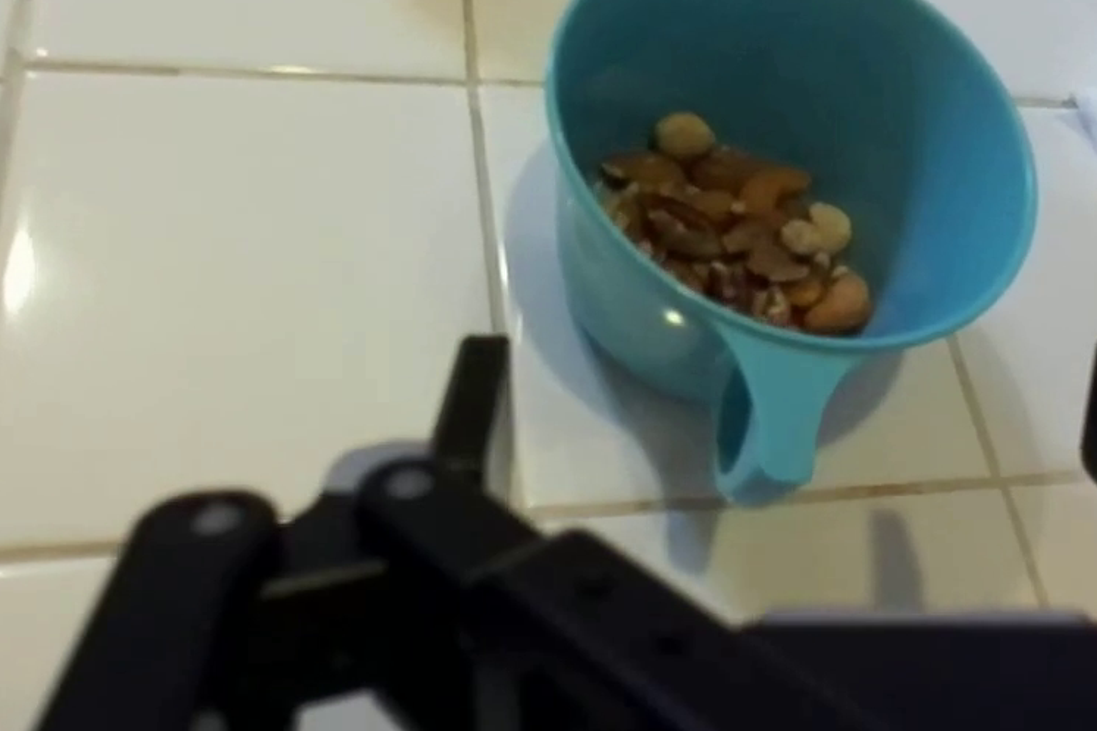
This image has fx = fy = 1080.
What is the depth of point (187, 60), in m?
0.252
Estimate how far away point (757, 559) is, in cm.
21.9
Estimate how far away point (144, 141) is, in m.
0.238
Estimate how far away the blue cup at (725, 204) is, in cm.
22.6
